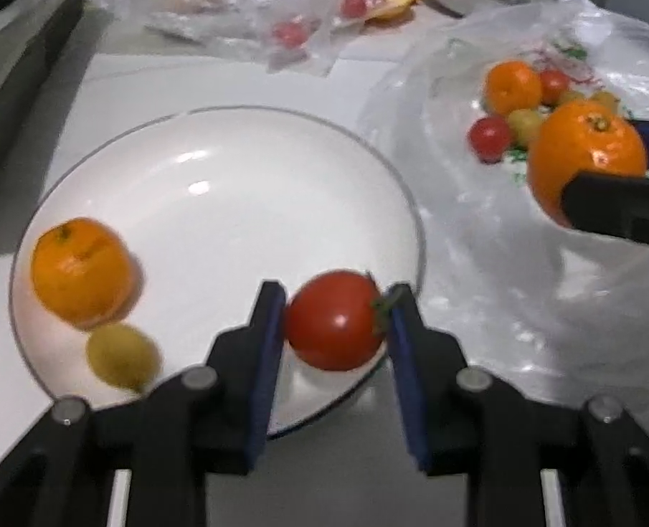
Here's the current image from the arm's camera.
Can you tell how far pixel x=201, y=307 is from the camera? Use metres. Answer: about 0.179 m
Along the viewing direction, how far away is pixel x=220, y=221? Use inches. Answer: about 8.1 in
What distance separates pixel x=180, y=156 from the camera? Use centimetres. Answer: about 22.0 cm
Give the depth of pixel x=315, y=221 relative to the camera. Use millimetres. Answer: about 205 mm
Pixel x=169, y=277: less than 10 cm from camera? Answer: no
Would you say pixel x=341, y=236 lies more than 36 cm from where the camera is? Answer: no
